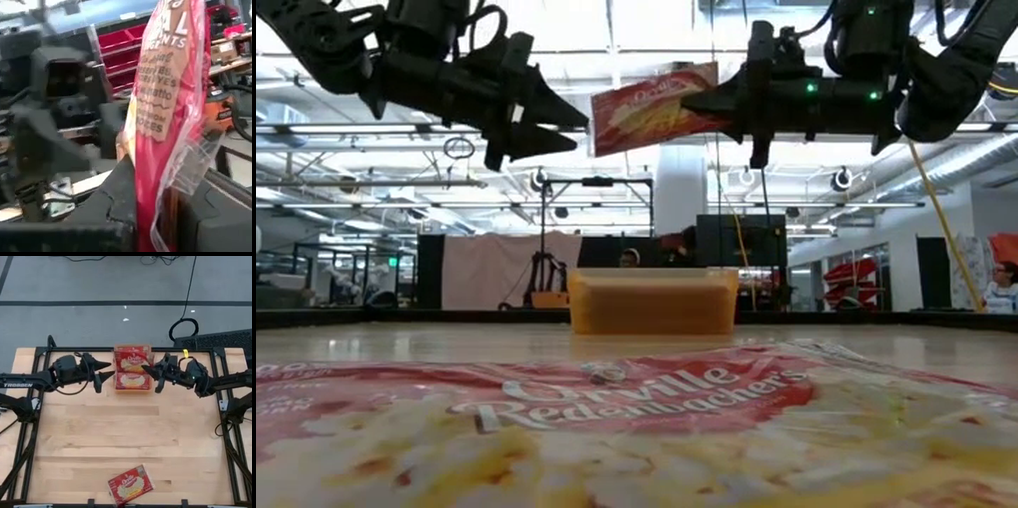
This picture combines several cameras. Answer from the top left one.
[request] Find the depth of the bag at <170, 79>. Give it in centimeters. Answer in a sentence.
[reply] I'd estimate 7.5 cm.
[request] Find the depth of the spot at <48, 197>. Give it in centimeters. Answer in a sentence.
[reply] I'd estimate 63.1 cm.
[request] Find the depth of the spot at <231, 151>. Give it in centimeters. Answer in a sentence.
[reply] I'd estimate 269.9 cm.
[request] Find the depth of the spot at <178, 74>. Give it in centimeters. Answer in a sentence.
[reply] I'd estimate 7.4 cm.
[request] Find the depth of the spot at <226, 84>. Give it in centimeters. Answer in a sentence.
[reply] I'd estimate 332.4 cm.
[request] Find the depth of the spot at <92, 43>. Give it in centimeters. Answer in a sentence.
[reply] I'd estimate 454.0 cm.
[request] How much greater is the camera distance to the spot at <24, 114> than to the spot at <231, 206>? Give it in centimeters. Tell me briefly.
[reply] 17.6 cm.
